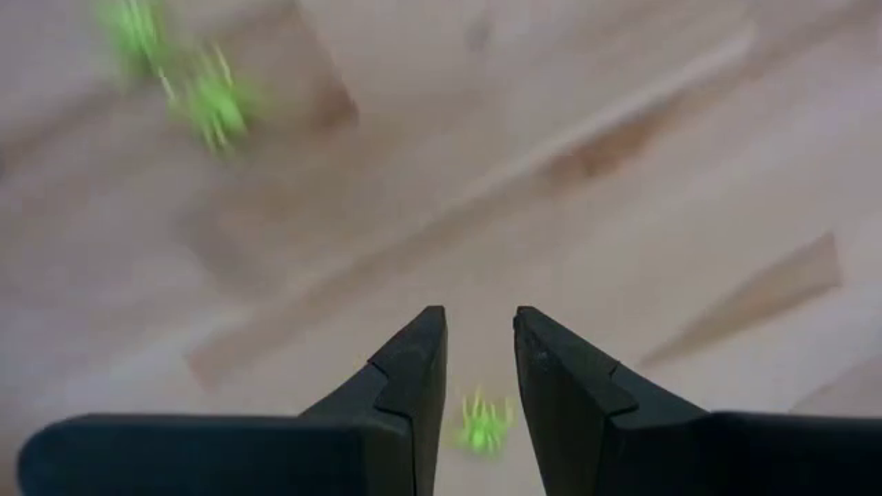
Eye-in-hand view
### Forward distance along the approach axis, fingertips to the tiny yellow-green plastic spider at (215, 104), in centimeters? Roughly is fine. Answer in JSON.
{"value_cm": 5}

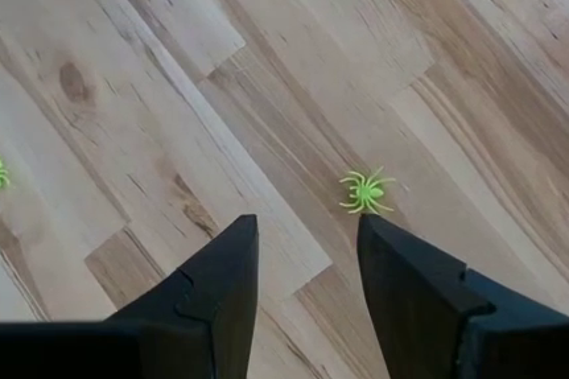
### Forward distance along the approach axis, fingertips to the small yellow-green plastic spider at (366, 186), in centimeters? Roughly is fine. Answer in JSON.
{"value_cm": 15}

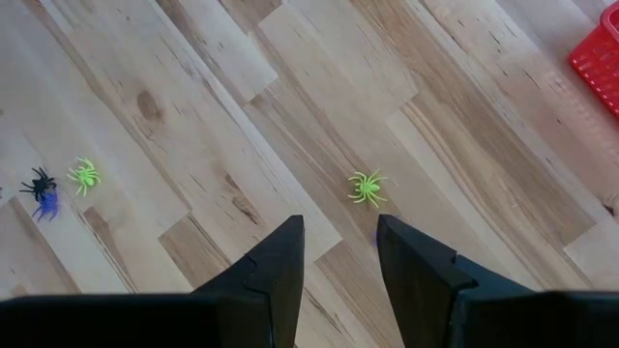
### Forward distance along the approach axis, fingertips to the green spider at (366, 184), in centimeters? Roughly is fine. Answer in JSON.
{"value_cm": 15}

